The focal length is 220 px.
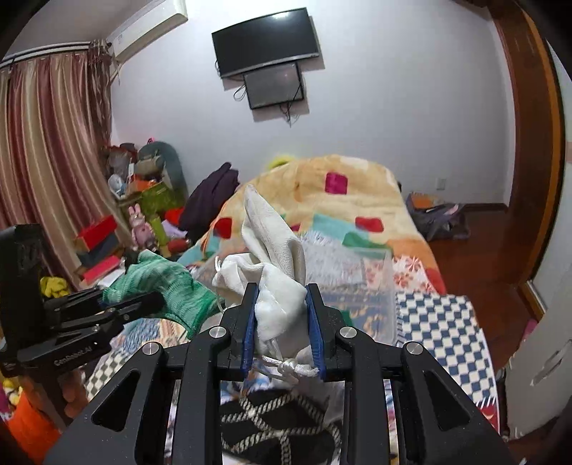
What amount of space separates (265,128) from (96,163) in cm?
153.7

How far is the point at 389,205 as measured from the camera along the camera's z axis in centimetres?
70.5

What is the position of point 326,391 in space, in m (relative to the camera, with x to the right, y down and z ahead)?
(0.041, 0.135, 0.158)

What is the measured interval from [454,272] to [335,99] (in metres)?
1.34

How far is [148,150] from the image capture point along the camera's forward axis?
162.3 centimetres

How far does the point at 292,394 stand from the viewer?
0.17 m

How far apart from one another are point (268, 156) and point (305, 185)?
36.41 inches

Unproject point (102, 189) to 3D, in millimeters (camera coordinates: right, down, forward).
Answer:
(-1534, -416, 1419)

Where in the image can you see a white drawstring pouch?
(275, 272)

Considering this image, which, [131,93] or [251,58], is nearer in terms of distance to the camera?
[251,58]

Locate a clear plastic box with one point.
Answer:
(358, 286)

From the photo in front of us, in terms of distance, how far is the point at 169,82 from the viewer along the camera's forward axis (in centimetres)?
136.3

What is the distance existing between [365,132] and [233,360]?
1635 mm

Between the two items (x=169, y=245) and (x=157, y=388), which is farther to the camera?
(x=169, y=245)

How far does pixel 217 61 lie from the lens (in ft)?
3.90

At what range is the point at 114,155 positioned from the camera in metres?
1.58

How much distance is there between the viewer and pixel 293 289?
0.10 meters

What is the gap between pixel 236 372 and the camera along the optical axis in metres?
0.06

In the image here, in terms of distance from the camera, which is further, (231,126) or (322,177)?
(231,126)
